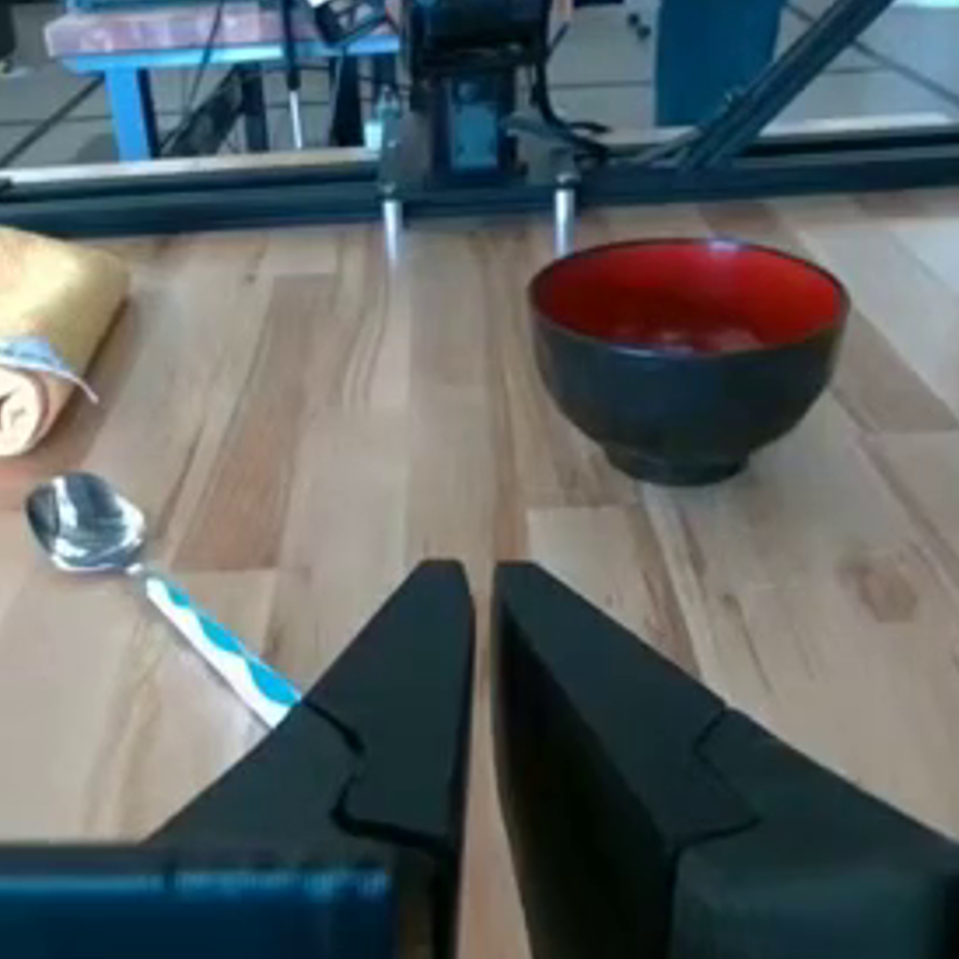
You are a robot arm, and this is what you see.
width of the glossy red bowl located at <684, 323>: 10 centimeters.
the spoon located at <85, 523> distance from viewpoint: 41 centimeters.
